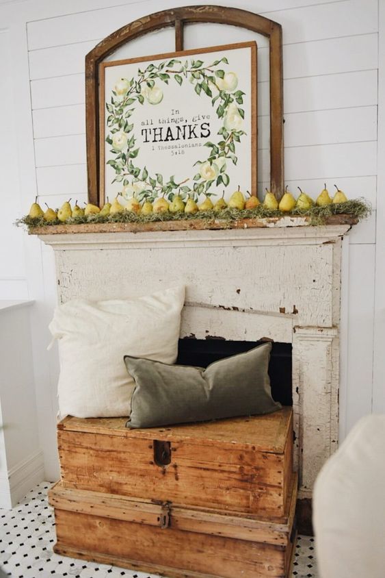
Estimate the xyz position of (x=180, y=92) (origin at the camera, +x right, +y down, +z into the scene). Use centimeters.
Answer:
(-6, -89, 204)

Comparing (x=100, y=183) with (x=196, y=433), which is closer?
(x=196, y=433)

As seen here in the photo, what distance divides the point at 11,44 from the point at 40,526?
2.38m

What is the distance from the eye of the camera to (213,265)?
2.01 m

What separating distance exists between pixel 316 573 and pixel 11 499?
1499mm

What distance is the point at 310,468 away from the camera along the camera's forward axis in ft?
6.63

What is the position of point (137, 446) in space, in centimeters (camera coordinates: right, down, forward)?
(-22, 61, 175)

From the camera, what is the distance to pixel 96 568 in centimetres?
183

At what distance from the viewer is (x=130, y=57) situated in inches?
84.0

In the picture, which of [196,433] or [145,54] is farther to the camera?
[145,54]

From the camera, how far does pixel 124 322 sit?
1.89m

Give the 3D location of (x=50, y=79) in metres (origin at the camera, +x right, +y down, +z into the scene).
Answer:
(-0.71, -1.06, 2.27)

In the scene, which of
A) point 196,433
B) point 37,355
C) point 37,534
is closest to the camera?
point 196,433

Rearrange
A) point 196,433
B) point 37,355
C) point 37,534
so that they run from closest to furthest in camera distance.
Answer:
point 196,433, point 37,534, point 37,355

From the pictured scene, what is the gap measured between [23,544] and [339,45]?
253cm

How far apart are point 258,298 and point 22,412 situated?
4.60 ft

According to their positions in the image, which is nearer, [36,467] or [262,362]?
[262,362]

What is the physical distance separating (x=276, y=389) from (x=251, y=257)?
626 mm

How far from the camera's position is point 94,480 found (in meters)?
1.83

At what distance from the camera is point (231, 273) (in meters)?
2.00

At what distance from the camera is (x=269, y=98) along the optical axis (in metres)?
1.97

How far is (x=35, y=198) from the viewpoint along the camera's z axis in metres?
2.38

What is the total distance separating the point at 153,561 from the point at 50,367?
1121 millimetres
